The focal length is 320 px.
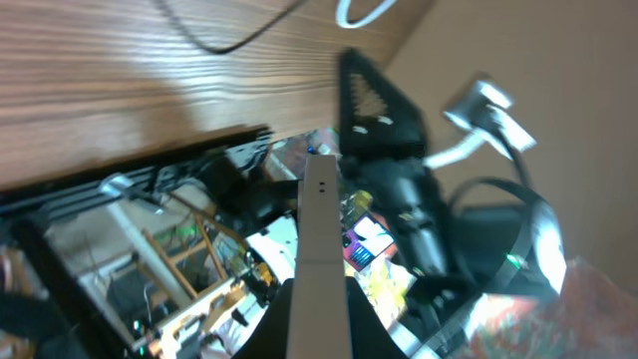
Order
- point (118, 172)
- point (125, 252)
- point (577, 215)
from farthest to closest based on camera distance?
1. point (125, 252)
2. point (577, 215)
3. point (118, 172)

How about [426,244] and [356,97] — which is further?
[426,244]

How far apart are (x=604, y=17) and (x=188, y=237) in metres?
2.432

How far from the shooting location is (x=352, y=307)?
73mm

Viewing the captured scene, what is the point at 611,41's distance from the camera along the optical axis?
23.80 inches

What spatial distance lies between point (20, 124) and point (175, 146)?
0.630 ft

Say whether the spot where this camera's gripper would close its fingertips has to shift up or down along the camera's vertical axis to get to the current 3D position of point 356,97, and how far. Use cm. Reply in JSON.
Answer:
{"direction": "up", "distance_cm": 9.8}

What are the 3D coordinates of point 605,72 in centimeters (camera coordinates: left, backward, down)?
(-55.6, -62.2, -21.0)

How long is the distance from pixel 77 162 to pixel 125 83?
0.364 feet

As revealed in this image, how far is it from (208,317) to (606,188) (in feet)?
5.412

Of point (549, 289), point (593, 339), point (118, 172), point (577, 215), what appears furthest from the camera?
point (593, 339)

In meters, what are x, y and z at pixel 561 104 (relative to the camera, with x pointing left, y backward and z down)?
(-0.509, -0.673, -0.160)

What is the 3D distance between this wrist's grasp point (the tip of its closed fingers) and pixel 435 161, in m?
0.192

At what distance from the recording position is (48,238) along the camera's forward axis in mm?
345

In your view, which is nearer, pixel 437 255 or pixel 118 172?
pixel 437 255

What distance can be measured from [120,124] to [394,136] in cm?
30.7

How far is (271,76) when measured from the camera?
0.507 m

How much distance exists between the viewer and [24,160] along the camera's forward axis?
311 millimetres

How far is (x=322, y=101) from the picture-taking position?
2.377ft

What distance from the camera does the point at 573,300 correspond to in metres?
2.085

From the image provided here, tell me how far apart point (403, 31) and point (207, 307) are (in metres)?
1.430

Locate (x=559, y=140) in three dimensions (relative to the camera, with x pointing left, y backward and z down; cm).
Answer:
(-52.0, -69.4, -8.7)

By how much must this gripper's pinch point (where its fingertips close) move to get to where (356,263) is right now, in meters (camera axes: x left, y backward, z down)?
(-0.312, -2.660, 0.676)

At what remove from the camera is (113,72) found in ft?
1.011

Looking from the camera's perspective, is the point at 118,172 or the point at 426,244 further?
the point at 118,172

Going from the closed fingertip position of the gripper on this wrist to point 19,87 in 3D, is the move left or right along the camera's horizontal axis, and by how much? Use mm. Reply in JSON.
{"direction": "left", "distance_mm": 243}

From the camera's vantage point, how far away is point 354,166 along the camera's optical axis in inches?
9.76
